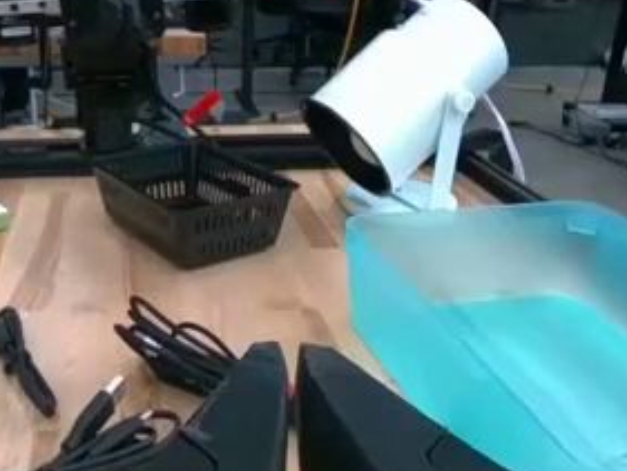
[request] How far into the scene is the point at [594, 45], counting from the camera?
A. 3021.3 cm
B. 485.9 cm
C. 893.5 cm
D. 1643.0 cm
[reply] B. 485.9 cm
[request] What's the camera's distance to the point at [440, 289]?
A. 49.5 cm
B. 23.5 cm
C. 220.7 cm
D. 104.6 cm
[reply] A. 49.5 cm
[request] Estimate how far the point at [601, 150] lies from the point at [594, 45] in the physical scene.
A. 75.1 cm
B. 132.7 cm
[reply] B. 132.7 cm
[request] Please report the distance between the lens and the point at [291, 331].
A. 45.8 cm
B. 80.7 cm
[reply] A. 45.8 cm
[request] How far would I have to move to get from the point at [88, 132] to the point at [36, 402] in a straight line?
A. 22.6 cm
B. 41.1 cm
C. 12.4 cm
D. 74.8 cm
[reply] B. 41.1 cm
